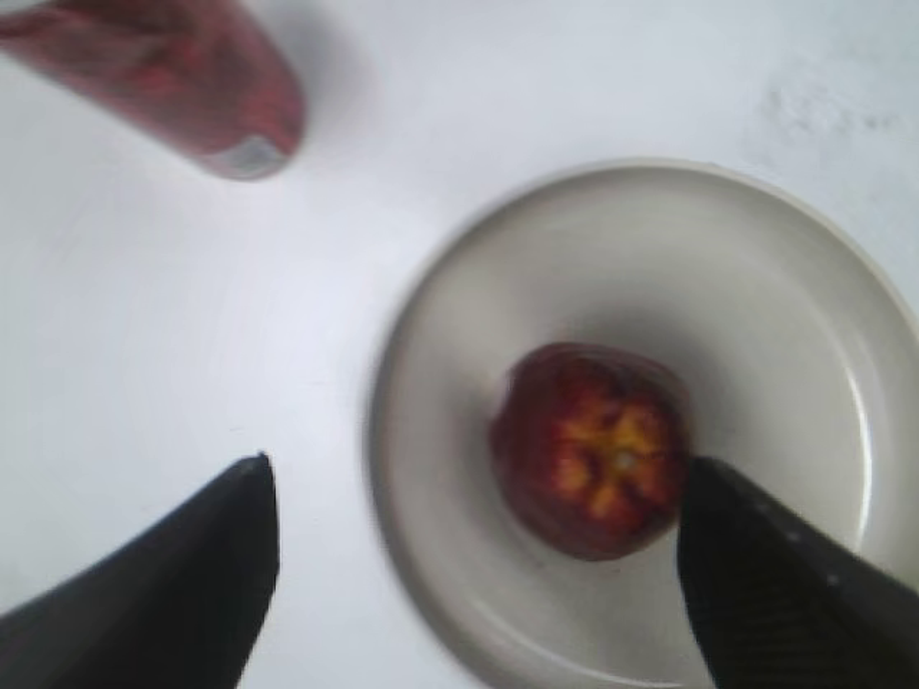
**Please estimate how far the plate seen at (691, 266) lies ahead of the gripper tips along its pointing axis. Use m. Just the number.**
0.162

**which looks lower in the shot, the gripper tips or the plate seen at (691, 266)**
the gripper tips

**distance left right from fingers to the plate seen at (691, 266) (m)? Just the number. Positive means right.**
+0.084

